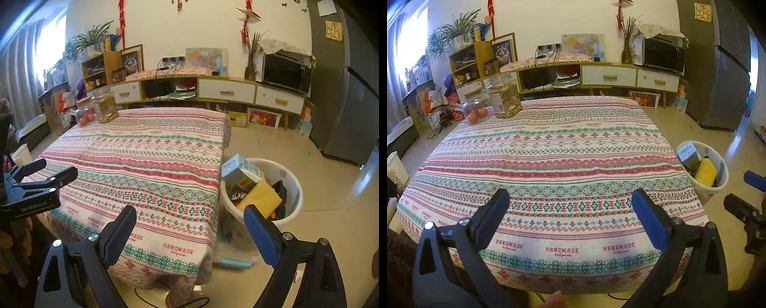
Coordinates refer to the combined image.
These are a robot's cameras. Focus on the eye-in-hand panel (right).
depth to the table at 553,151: 30.4 cm
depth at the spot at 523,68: 104.9 cm
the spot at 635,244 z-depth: 14.2 cm
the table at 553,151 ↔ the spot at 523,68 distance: 107.5 cm
